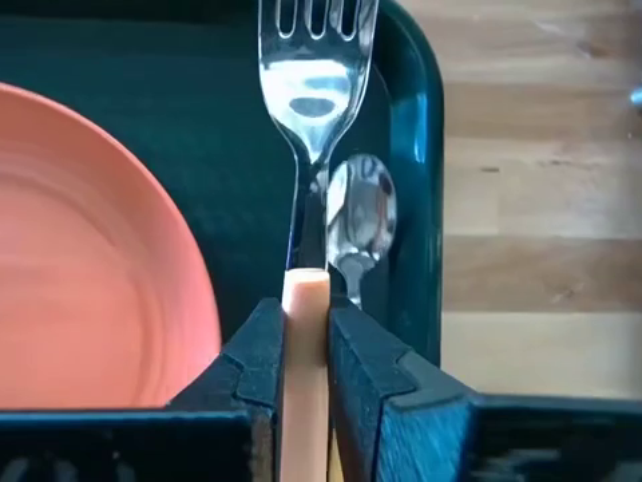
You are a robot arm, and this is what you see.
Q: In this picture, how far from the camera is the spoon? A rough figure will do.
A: 23 centimeters
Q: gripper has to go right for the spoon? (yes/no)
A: yes
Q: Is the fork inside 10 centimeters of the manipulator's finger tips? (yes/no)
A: yes
